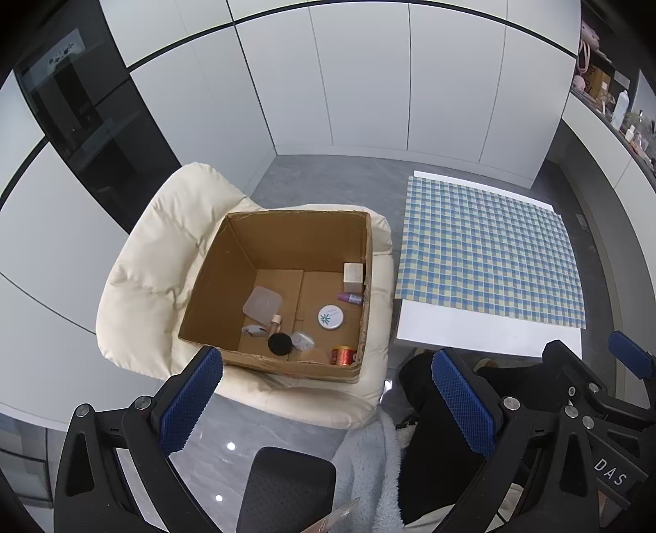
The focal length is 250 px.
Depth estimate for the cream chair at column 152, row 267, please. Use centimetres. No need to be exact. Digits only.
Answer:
43
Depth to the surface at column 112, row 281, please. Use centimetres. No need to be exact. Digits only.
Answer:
36
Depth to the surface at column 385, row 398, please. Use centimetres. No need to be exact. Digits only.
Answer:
84
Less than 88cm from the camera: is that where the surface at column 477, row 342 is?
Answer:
Yep
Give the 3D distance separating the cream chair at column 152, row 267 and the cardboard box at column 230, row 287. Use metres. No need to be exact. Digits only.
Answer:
0.18
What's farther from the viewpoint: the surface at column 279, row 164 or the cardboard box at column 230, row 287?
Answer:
surface at column 279, row 164
